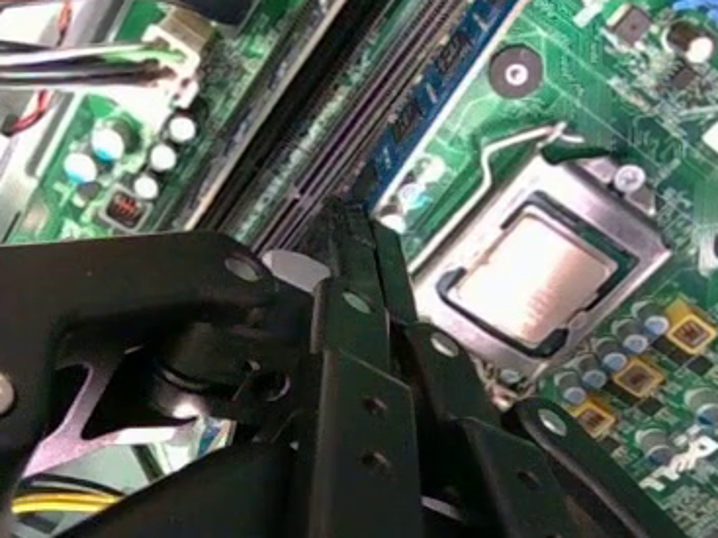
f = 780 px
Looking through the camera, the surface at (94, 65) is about 6 in away.
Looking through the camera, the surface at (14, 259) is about 4 in away.
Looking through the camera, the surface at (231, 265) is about 5 in away.
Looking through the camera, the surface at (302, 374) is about 4 in away.
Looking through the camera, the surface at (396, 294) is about 6 in away.
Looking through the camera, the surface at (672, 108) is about 7 in away.
